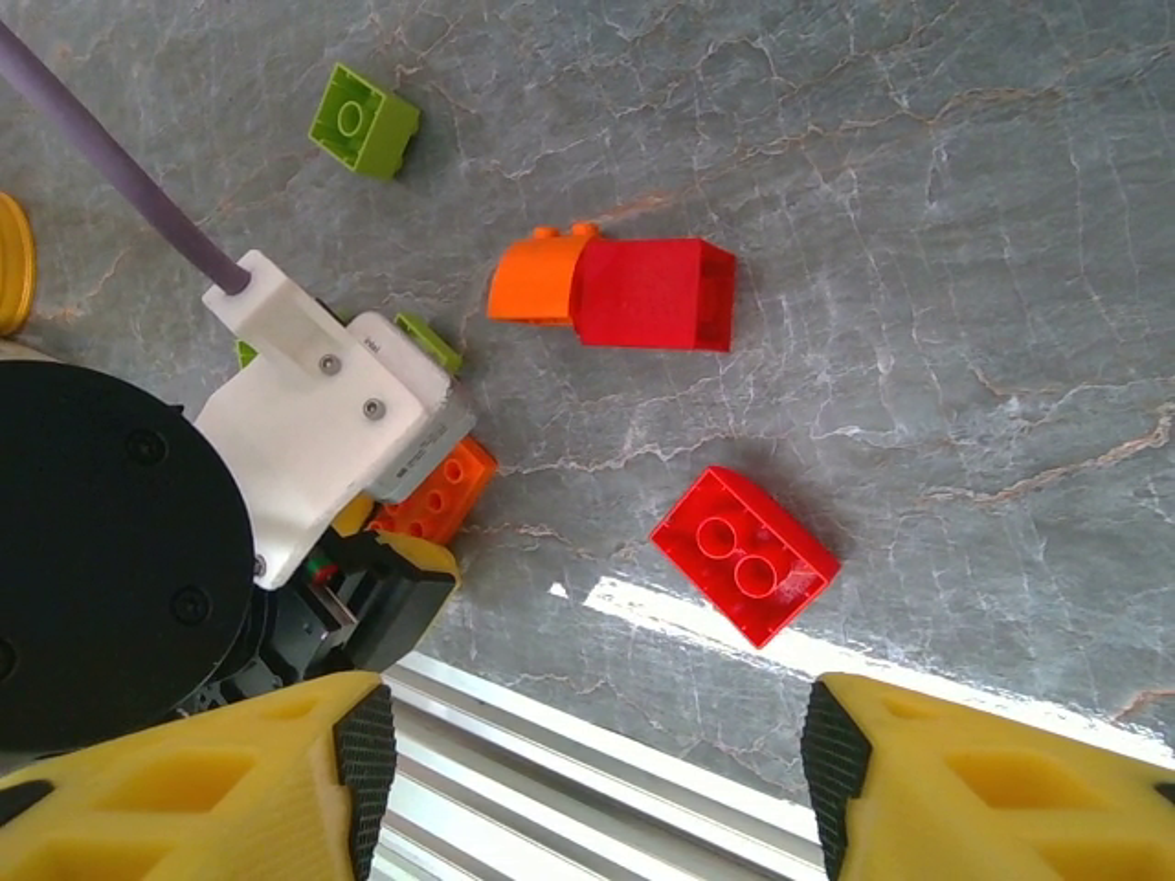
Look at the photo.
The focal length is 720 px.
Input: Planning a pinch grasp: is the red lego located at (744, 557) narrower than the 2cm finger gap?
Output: No.
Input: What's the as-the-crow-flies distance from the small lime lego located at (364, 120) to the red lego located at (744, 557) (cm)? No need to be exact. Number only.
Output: 21
